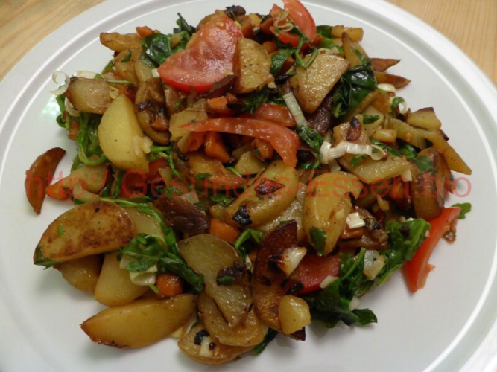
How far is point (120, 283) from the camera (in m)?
0.148
